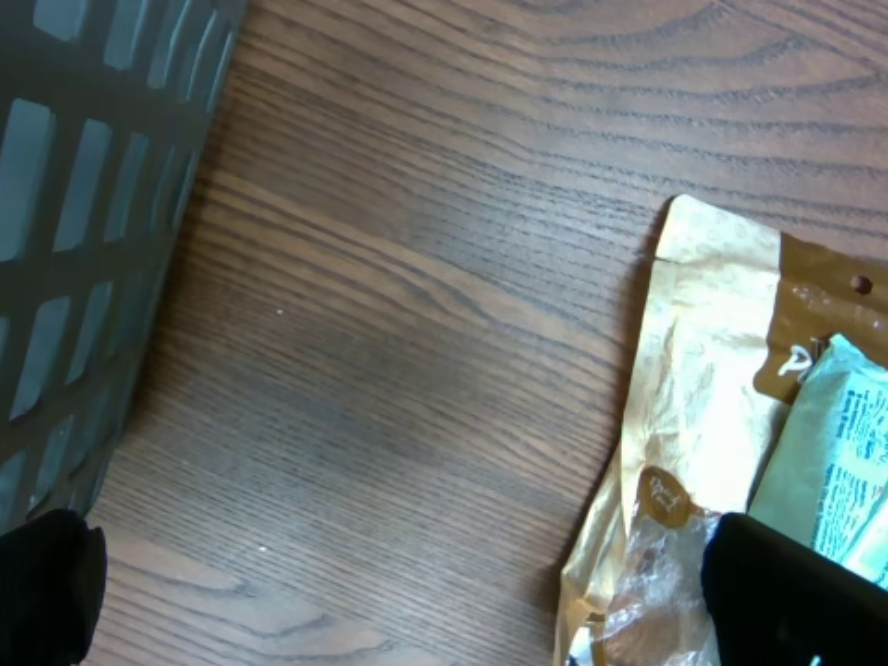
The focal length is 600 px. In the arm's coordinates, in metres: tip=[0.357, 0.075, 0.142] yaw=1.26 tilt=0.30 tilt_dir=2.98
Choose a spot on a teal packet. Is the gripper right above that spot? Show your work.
Teal packet: at (864, 481)
Going straight down, the gripper lands at: (398, 357)
Error right in the picture ≈ 0.153 m
Error up in the picture ≈ -0.029 m
Picture right, in the arm's axes = (cos(yaw), sin(yaw)) = (cos(1.26), sin(1.26)) = (0.306, 0.952)
Picture up, in the arm's axes = (-sin(yaw), cos(yaw)) = (-0.952, 0.306)
Move = error right · picture right + error up · picture up = 0.153 · (0.306, 0.952) + (-0.029) · (-0.952, 0.306) = (0.074, 0.137) m
Goal = tip + move = (0.357, 0.075) + (0.074, 0.137) = (0.431, 0.212) m
Length of the move = √(0.074² + 0.137²) = 0.156 m
Lined up (within 0.02 m)? 0.156 ≥ 0.02, so no
